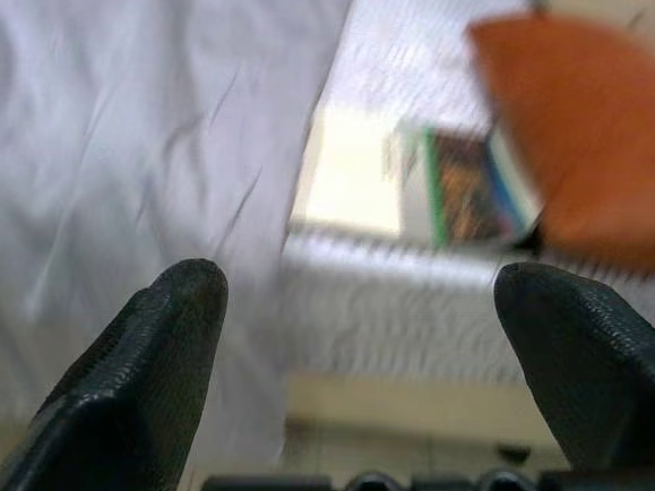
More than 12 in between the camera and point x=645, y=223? Yes.
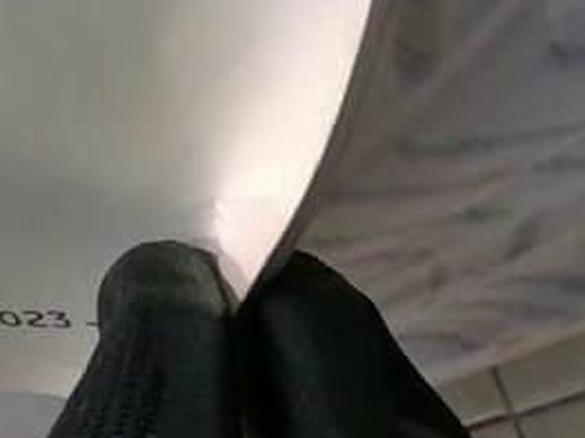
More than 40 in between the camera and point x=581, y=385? No.
